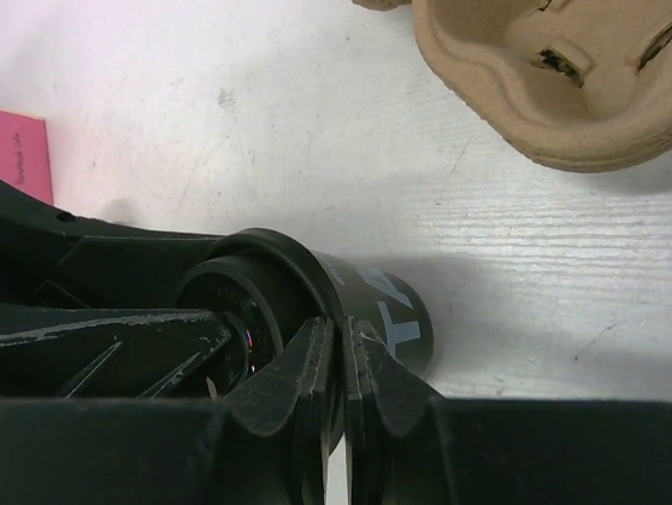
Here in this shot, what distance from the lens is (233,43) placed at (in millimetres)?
329

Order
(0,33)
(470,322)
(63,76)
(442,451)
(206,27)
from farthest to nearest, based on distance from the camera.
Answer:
(0,33), (63,76), (206,27), (470,322), (442,451)

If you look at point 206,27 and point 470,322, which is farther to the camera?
point 206,27

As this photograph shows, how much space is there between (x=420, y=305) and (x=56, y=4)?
1.798 ft

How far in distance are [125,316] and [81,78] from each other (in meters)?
0.42

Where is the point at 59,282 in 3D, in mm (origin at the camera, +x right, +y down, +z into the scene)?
(-118, 13, 202)

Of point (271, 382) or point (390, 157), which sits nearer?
point (271, 382)

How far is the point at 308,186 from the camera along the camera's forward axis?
0.28m

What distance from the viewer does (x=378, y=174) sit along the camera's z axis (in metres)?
0.25

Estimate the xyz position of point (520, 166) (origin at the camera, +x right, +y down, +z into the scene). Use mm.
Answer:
(80, -37, 204)

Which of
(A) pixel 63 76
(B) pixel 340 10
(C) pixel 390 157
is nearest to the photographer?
(C) pixel 390 157

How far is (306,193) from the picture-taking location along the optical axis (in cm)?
28.2

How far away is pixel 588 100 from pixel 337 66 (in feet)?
0.47

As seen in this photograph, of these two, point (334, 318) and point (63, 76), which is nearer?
point (334, 318)

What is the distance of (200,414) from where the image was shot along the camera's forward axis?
1.33 inches

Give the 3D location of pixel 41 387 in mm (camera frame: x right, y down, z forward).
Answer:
(-100, 46, 160)

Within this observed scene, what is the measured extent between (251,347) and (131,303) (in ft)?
0.26

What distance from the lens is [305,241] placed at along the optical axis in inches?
11.06

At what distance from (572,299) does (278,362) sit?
0.453 ft

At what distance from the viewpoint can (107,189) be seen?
43.3 cm

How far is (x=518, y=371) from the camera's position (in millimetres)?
202

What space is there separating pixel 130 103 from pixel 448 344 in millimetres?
347

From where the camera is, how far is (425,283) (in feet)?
0.76
